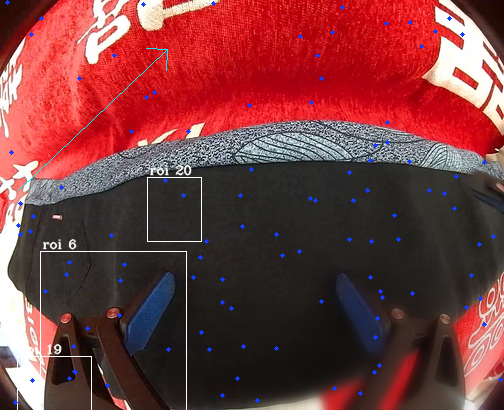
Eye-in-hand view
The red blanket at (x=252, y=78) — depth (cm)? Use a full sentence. The range from the camera to the red blanket at (x=252, y=78) is 16.4 cm.
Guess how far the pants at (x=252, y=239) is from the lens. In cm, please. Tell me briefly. The pants at (x=252, y=239) are at a depth of 12.7 cm.
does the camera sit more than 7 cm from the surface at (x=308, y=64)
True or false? true
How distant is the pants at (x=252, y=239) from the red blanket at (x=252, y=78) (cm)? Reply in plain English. Straight-line distance, the red blanket at (x=252, y=78) to the pants at (x=252, y=239): 15.8 cm.
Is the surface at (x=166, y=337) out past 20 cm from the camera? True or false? false
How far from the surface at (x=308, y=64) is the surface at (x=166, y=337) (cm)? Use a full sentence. Between the surface at (x=166, y=337) and the surface at (x=308, y=64), the distance is 26.2 cm.
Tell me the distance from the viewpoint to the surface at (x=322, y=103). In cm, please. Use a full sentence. In this image, the depth of the surface at (x=322, y=103) is roughly 17.5 cm.
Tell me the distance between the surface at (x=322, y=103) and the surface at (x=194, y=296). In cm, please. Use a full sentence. The 3D distance between the surface at (x=322, y=103) and the surface at (x=194, y=296) comes to 21.3 cm.
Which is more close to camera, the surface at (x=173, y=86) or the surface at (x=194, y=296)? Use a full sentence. Of the surface at (x=173, y=86) and the surface at (x=194, y=296), the one in front from the camera's view is the surface at (x=194, y=296).
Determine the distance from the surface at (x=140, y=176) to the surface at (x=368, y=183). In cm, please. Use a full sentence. Measured point to point, the surface at (x=140, y=176) and the surface at (x=368, y=183) are 19.5 cm apart.
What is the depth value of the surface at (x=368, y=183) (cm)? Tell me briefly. The surface at (x=368, y=183) is at a depth of 13.2 cm.
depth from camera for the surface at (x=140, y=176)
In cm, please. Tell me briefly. The depth of the surface at (x=140, y=176) is 15.6 cm.
